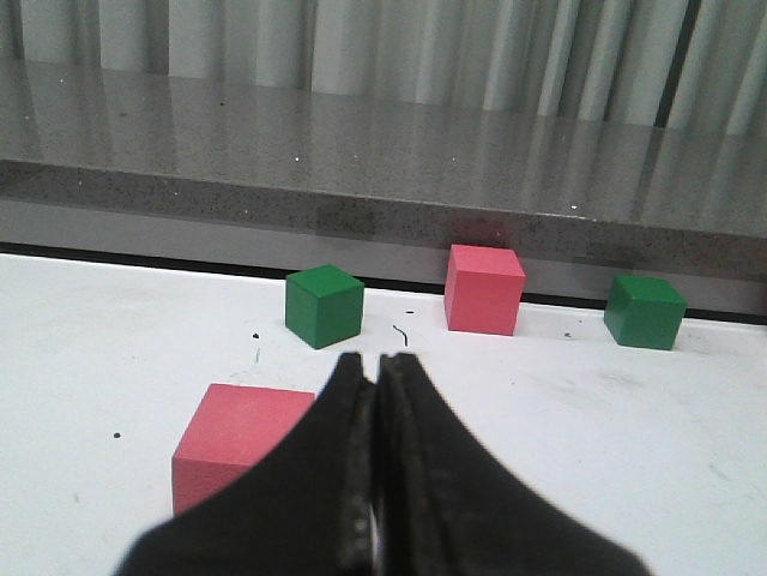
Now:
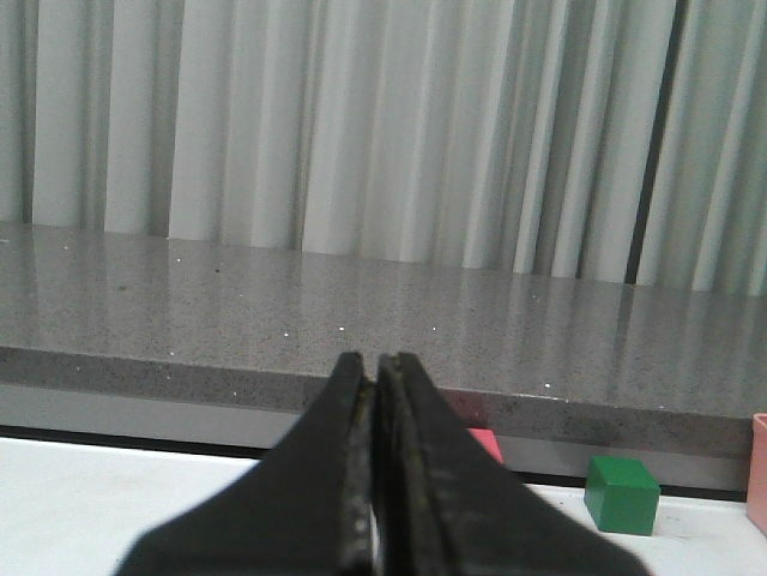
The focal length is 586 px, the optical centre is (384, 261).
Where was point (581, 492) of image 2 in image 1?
[601, 313]
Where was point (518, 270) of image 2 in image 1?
[542, 113]
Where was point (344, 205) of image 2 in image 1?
[356, 40]
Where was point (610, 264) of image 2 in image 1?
[640, 109]
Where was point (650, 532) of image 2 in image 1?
[670, 347]
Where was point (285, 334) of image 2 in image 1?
[296, 158]
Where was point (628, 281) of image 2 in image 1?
[658, 124]
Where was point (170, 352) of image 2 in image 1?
[176, 168]
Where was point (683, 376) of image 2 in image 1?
[717, 203]
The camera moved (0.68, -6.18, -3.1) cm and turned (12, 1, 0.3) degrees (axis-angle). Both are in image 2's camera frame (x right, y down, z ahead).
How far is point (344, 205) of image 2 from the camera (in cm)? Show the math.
Same point in image 1: (356, 40)
Lens distortion: small
Corrected for the turn = (356, 40) rotated by (-12, -1, -0.3) degrees = (347, 172)
Disparity in y = 172 − 205 = -33 px
Pixels from centre = 172 − 261 = -89 px
Depth = (focal length × move down − pixels from centre × move ahead) / disparity = (586 × (-6.18) − (-89) × (-3.1)) / (-33) = (-3621.48 − 275.9) / (-33) = -3897.38 / (-33) = 118.1 cm
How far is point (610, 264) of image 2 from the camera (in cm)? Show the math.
Same point in image 1: (640, 109)
Lens distortion: small
Corrected for the turn = (640, 109) rotated by (-12, -1, -0.3) degrees = (620, 234)
Disparity in y = 234 − 264 = -30 px
Pixels from centre = 234 − 261 = -27 px
Depth = (focal length × move down − pixels from centre × move ahead) / disparity = (586 × (-6.18) − (-27) × (-3.1)) / (-30) = (-3621.48 − 83.7) / (-30) = -3705.18 / (-30) = 123.5 cm
